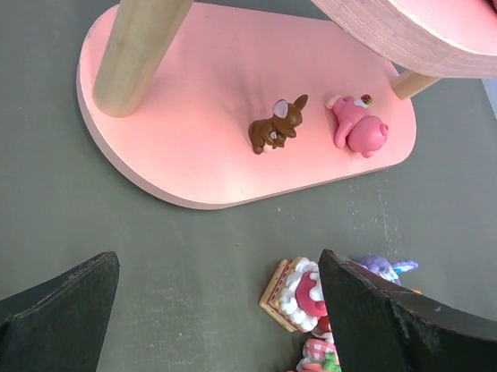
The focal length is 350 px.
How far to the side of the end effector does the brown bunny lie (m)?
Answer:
0.040 right
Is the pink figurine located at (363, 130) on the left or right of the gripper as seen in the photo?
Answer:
right
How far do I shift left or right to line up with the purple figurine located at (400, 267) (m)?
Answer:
0.176 right
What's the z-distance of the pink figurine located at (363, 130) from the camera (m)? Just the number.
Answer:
0.320
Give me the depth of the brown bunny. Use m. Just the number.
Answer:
0.267
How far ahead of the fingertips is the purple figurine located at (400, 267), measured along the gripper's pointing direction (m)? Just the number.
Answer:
0.096
